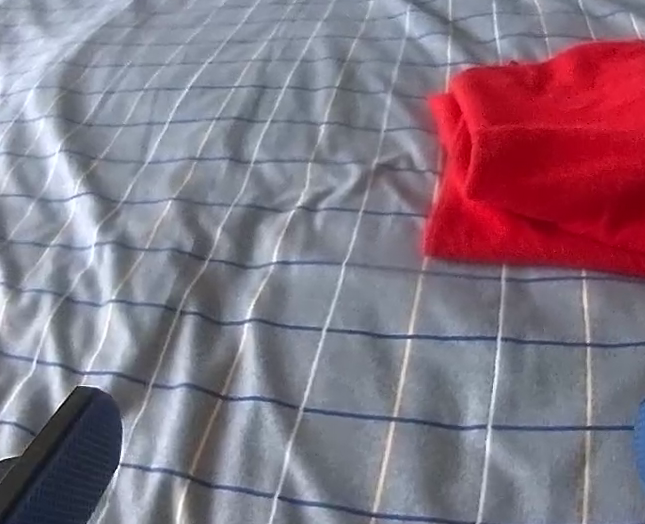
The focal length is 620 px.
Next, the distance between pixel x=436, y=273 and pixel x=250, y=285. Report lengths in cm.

11.5 centimeters

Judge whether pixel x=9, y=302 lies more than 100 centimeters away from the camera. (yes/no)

no

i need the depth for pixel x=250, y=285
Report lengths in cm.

38.4 centimeters

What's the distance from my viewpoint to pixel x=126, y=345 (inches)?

14.2 inches

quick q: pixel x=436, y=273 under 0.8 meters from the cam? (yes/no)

yes

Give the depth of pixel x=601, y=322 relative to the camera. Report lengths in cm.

31.4 centimeters

